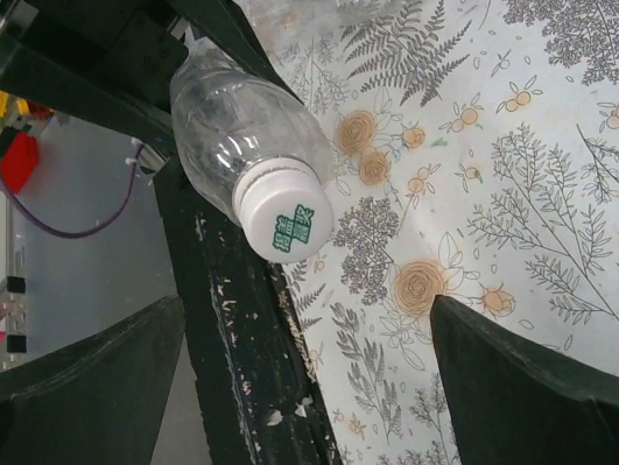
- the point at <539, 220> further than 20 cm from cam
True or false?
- True
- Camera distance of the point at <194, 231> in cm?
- 50.4 cm
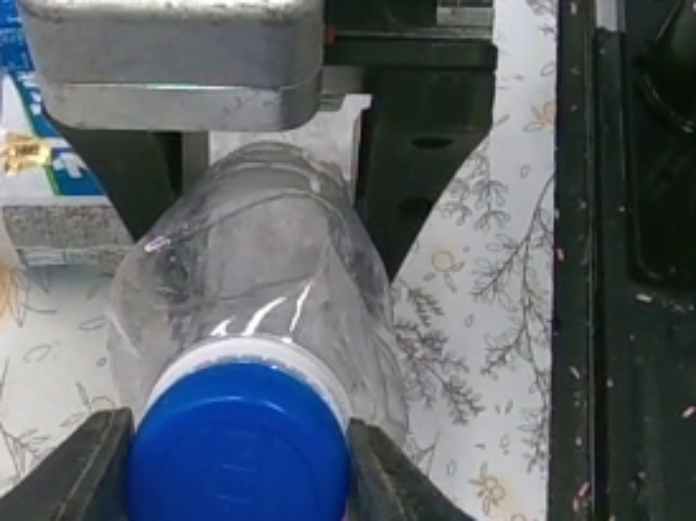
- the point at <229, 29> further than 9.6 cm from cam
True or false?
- True
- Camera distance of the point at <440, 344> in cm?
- 39.4 cm
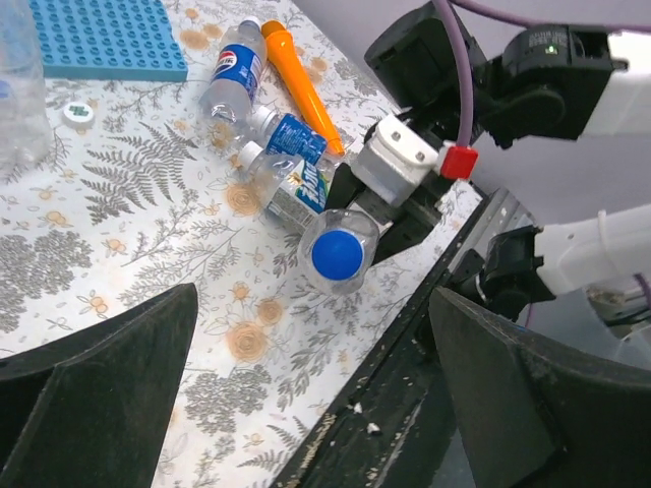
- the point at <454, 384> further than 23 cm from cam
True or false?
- False
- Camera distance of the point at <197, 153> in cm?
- 48.2 cm
